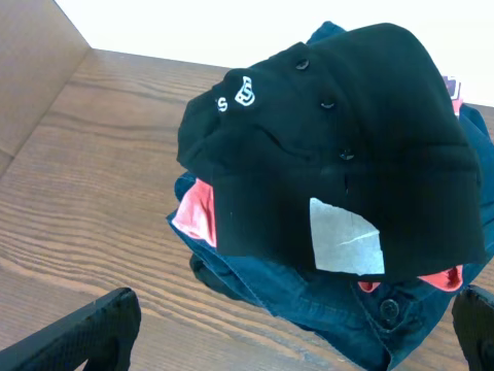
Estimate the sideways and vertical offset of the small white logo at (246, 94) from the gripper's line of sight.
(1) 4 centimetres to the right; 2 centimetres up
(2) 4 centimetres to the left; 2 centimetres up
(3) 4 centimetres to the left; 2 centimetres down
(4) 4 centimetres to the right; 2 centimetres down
2
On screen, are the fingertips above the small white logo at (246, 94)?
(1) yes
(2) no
2
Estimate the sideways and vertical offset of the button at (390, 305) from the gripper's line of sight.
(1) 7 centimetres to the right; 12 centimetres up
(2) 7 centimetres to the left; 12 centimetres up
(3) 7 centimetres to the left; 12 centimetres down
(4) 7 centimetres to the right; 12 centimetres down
4
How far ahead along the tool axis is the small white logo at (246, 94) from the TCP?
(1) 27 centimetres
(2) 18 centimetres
2
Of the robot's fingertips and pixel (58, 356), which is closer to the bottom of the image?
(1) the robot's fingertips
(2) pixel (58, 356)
2
